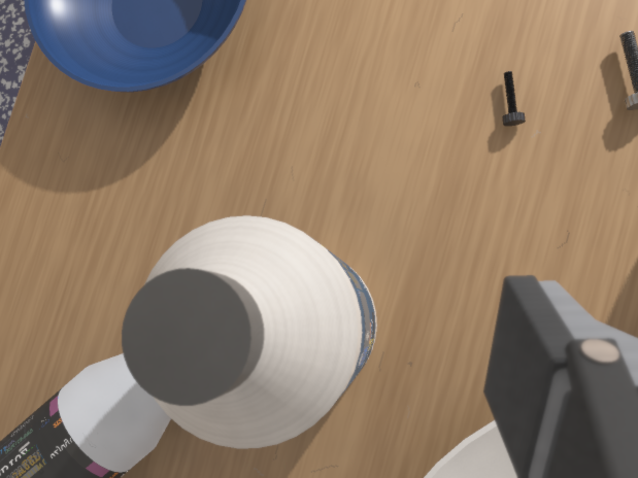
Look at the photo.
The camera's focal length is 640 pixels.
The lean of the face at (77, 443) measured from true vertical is 80 deg.
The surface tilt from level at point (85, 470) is 36 deg.
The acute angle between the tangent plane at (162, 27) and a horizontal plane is 0 deg.
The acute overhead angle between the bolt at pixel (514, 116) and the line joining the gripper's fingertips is 87 deg.
